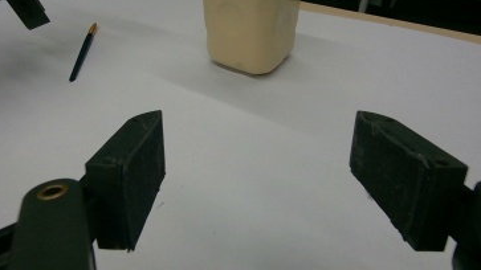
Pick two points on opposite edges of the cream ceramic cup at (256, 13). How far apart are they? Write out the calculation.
Physical size ≈ 9.5 cm
Opposite edges: (204, 13), (297, 13)
Apparent size = 297 - 204 = 93 px
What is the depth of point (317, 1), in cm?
206.0
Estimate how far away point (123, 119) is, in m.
0.26
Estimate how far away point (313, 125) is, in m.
0.25
